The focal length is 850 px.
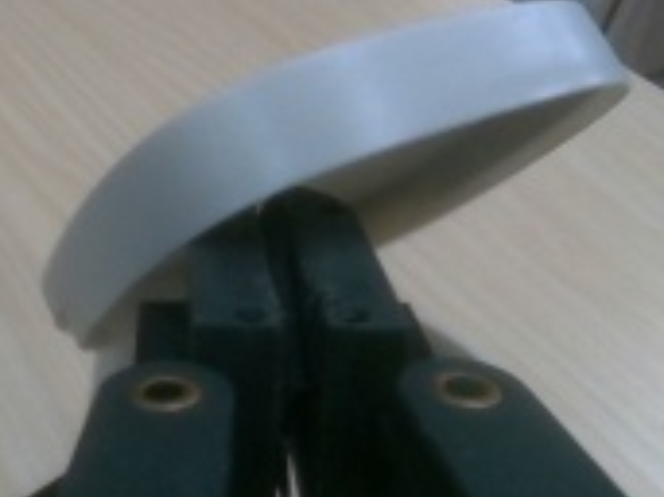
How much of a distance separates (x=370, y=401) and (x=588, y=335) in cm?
26.8

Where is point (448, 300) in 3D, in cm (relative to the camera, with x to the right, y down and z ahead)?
(4.1, 1.9, 32.5)

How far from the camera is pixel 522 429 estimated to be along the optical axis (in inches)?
2.67

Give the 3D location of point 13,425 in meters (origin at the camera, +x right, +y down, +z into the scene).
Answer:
(-0.093, 0.052, 0.240)

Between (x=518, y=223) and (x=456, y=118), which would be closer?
(x=456, y=118)

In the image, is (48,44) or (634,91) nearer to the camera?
(48,44)

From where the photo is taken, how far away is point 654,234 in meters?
0.39

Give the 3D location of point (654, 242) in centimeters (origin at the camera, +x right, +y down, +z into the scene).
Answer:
(13.2, -0.3, 38.2)

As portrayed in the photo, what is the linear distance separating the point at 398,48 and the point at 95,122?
11.23 inches

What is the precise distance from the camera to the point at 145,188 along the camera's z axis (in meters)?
0.09

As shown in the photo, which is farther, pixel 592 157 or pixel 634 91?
pixel 634 91

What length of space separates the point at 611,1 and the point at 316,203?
1757mm

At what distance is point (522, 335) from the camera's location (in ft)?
1.05

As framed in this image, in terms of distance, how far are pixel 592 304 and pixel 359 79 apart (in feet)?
0.89

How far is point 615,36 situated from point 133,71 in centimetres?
155.2

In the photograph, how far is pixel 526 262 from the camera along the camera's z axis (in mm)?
353

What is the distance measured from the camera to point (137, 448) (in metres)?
0.06

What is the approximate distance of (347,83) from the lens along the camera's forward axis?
0.299 ft

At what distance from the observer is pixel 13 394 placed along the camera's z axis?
24.7cm

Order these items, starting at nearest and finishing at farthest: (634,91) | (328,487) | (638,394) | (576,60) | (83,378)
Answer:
(328,487) → (576,60) → (83,378) → (638,394) → (634,91)

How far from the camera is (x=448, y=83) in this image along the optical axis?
0.09 m

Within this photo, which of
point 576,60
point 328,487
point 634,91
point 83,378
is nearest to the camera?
point 328,487
